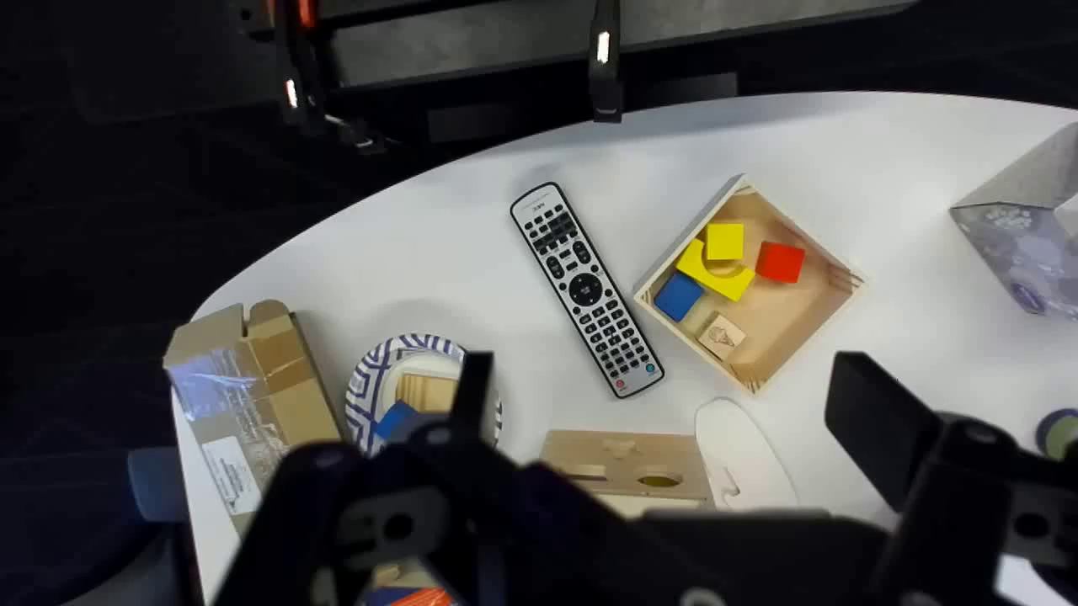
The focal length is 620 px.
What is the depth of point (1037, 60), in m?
1.127
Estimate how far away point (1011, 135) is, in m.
0.514
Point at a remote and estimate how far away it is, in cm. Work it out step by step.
Pixel: (544, 217)
Edge pixels: (529, 191), (643, 388)
Apparent size = √((643 − 529)² + (388 − 191)²) = 228 px
Real size ≈ 20.9 cm
Depth = focal length × real size / apparent size = 620 × 20.9 / 228 = 56.8 cm
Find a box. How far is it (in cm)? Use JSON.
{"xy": [237, 360], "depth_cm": 55.0}
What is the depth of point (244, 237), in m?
1.382
